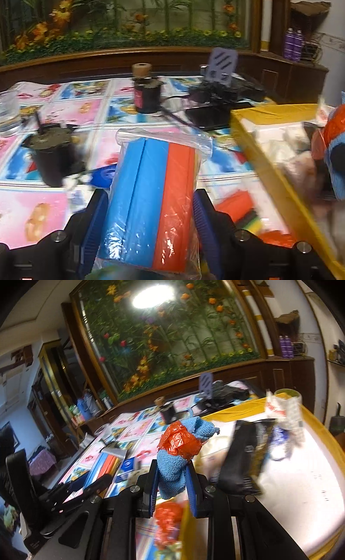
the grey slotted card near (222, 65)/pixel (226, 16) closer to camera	The grey slotted card near (222, 65).
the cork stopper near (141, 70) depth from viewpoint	378 millimeters.
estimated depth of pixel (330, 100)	1301 millimeters.
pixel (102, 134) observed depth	341 millimeters.
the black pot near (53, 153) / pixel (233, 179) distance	218 millimeters.
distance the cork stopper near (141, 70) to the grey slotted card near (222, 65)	165 millimeters.
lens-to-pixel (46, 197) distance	219 millimeters.
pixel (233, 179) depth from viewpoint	264 millimeters.
